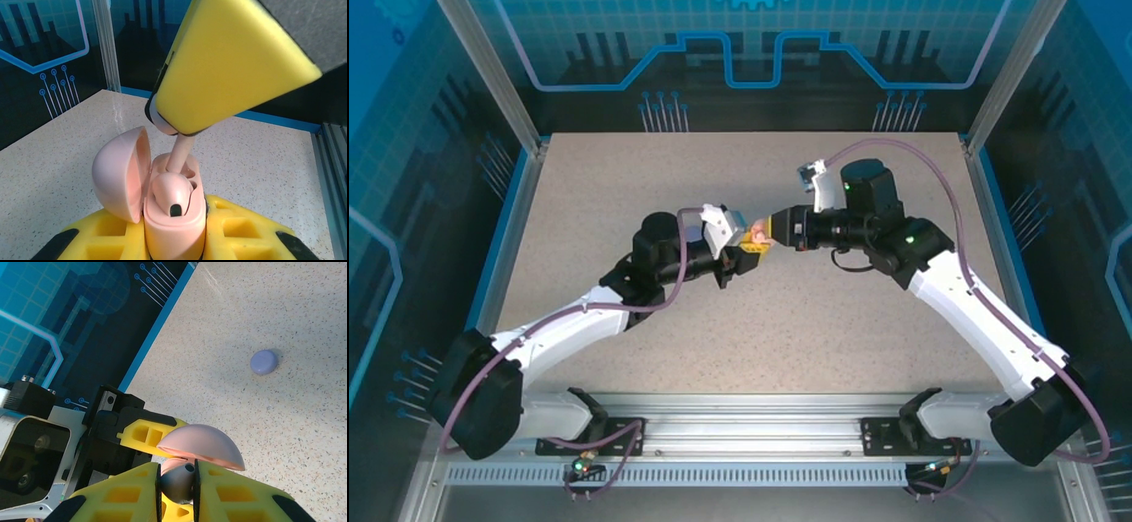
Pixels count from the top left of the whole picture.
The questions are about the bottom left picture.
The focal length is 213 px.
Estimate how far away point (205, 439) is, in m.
0.10
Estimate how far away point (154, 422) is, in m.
0.14
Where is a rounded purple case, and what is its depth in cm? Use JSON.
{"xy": [264, 362], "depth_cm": 39.4}
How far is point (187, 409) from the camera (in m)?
0.50
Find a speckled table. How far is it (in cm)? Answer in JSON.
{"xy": [303, 424], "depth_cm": 33.1}
